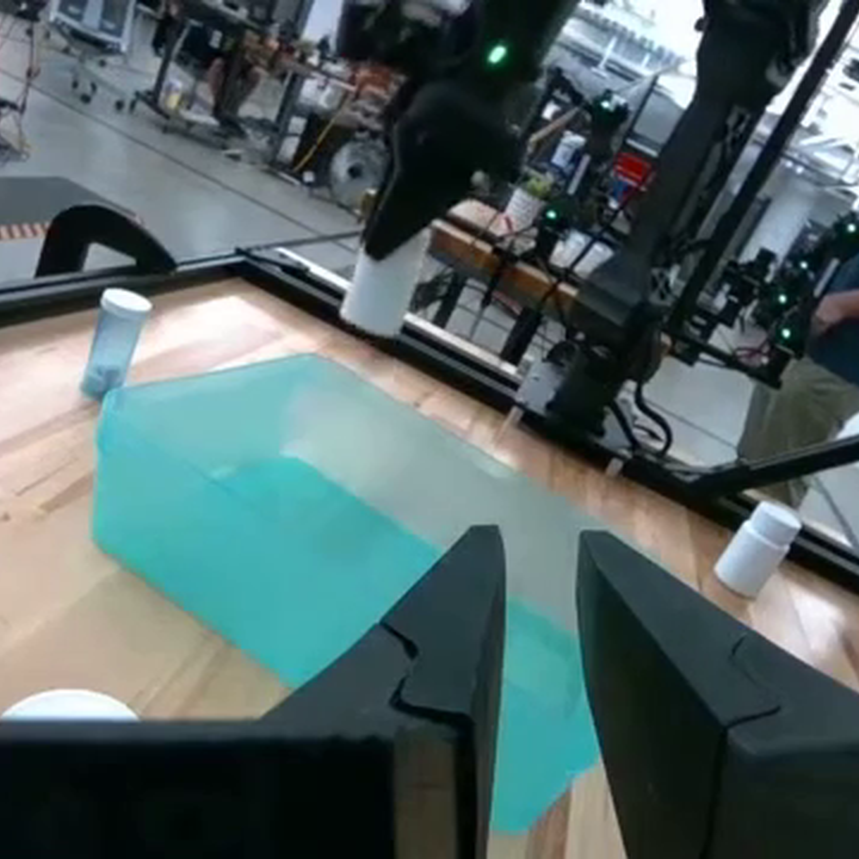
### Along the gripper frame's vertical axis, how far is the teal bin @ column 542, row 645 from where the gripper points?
Go 203 millimeters down.

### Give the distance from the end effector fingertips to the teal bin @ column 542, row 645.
339 millimeters, roughly.

